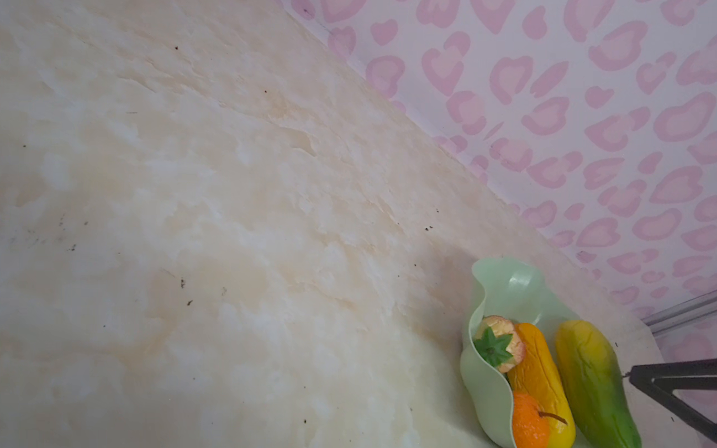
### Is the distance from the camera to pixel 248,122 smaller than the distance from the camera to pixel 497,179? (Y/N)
Y

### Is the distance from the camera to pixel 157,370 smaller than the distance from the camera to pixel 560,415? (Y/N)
Y

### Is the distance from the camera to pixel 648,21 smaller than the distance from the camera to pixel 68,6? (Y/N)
N

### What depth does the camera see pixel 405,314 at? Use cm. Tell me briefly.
Looks like 34.1cm.

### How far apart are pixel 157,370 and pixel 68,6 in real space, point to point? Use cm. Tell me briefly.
27.3cm or so.

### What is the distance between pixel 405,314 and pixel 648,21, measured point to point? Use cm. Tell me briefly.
Straight line: 49.4cm.

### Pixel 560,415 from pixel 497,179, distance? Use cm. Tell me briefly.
Looks like 43.4cm.

